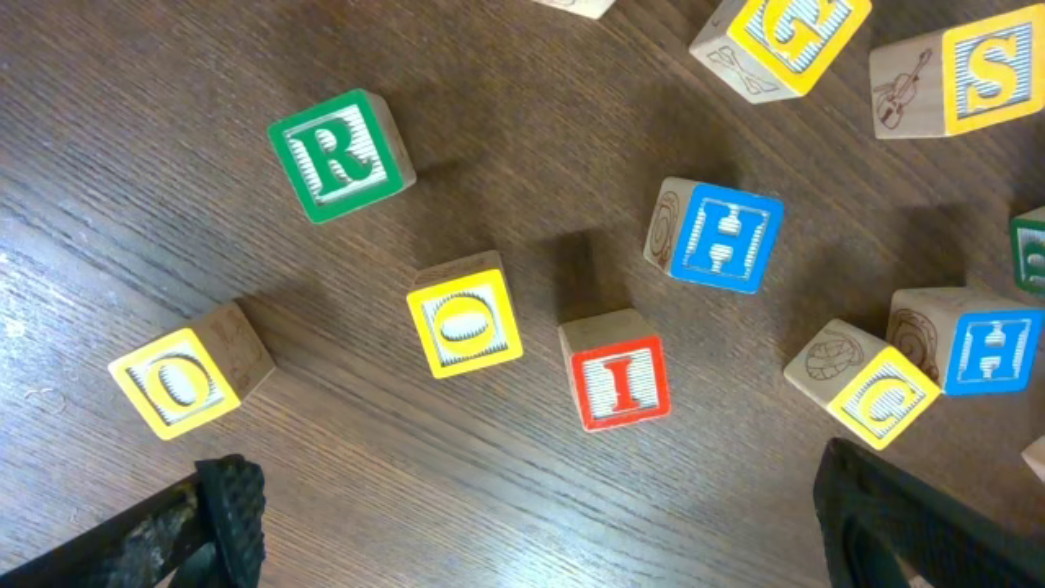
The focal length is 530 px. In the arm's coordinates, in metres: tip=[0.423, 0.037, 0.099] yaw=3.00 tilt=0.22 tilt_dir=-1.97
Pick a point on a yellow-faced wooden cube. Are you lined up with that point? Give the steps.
Yellow-faced wooden cube: pixel (459, 299)
Spot straight below the gripper: (506, 345)
Error right in the image ~ -0.014 m
Error up in the image ~ 0.015 m
Image right, in the arm's axes = (cos(yaw), sin(yaw)) = (cos(3.00), sin(3.00)) = (-0.990, 0.141)
Image up, in the arm's axes = (-sin(yaw), cos(yaw)) = (-0.141, -0.990)
Move = error right * image right + error up * image up = -0.014 * (-0.990, 0.141) + 0.015 * (-0.141, -0.990) = (0.012, -0.017) m
Target = tip + move = (0.423, 0.037) + (0.012, -0.017) = (0.435, 0.020) m
Length of the move = sqrt(0.012**2 + (-0.017)**2) = 0.021 m
Lined up (within 0.02 m)? 0.021 >= 0.02, so no
